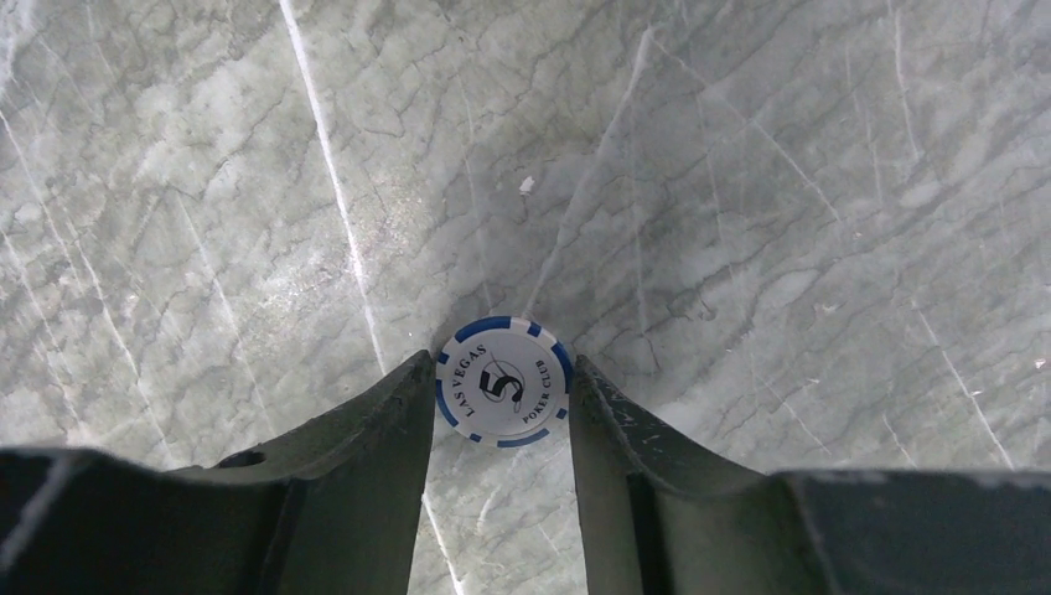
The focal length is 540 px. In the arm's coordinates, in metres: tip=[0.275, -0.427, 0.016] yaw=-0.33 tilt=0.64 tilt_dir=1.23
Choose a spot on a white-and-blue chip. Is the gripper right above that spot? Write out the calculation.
White-and-blue chip: pixel (502, 388)
Going straight down, the gripper lands at: (502, 363)
Gap right in the picture: about 0.000 m
Gap up in the picture: about -0.007 m
Picture right, in the arm's axes = (cos(yaw), sin(yaw)) = (cos(-0.33), sin(-0.33)) = (0.946, -0.324)
Picture up, in the arm's axes = (-sin(yaw), cos(yaw)) = (0.324, 0.946)
Move = gap right * picture right + gap up * picture up = 0.000 * (0.946, -0.324) + (-0.007) * (0.324, 0.946) = (-0.002, -0.007) m
Goal = tip + move = (0.275, -0.427) + (-0.002, -0.007) = (0.273, -0.434) m
Length of the move = sqrt((-0.002)^2 + (-0.007)^2) = 0.007 m
Lined up (within 0.02 m)? 0.007 < 0.02, so yes
